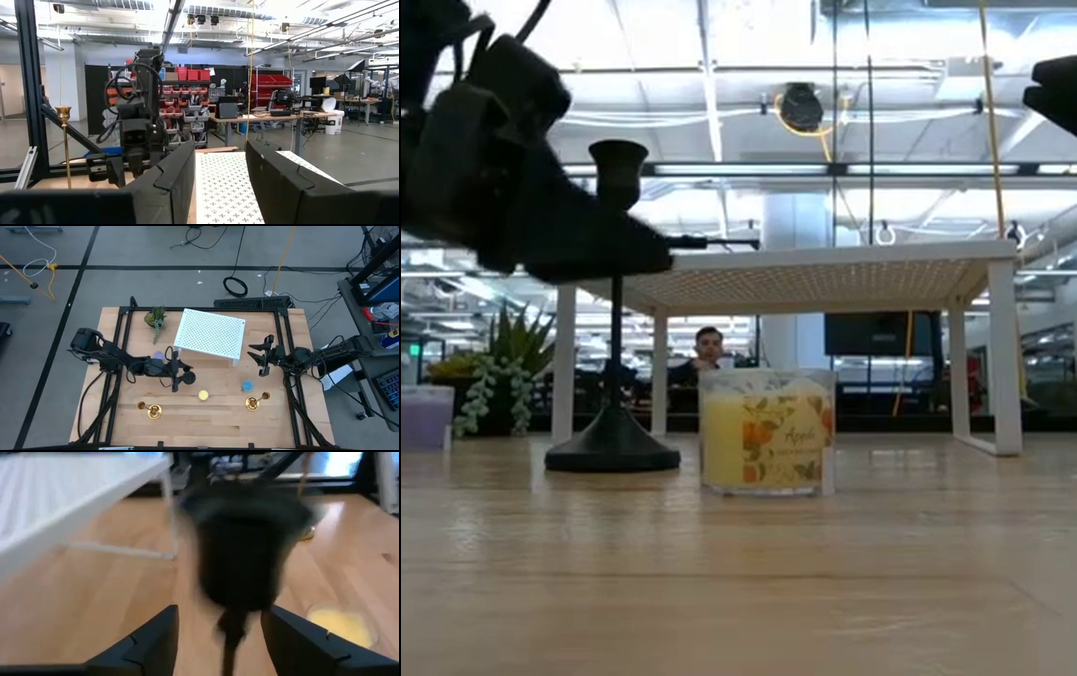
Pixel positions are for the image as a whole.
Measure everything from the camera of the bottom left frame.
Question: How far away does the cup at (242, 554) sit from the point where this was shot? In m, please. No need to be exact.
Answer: 0.08 m

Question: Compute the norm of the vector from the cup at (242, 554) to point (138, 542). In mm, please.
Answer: 330 mm

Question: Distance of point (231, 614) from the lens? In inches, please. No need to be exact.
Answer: 3 in

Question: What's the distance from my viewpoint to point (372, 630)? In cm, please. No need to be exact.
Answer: 23 cm

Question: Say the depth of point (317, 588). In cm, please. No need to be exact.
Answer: 28 cm

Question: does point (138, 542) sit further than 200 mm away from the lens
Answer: Yes

